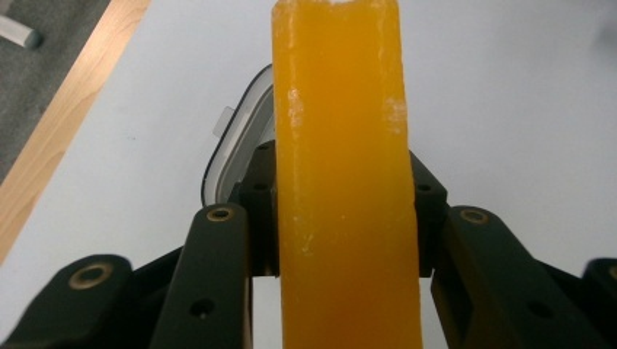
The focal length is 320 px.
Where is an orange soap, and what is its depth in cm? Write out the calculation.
Position in the image: (348, 231)
Edge pixels: (277, 177), (411, 171)
Size in the image = √((411 − 277)² + (177 − 171)²) = 134 px
True size ≈ 3.3 cm
Depth = focal length × true size ÷ size in the image = 320 × 3.3 ÷ 134 = 7.9 cm
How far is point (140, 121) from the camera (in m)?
0.280
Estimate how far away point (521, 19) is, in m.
0.253
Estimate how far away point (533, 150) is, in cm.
23.6
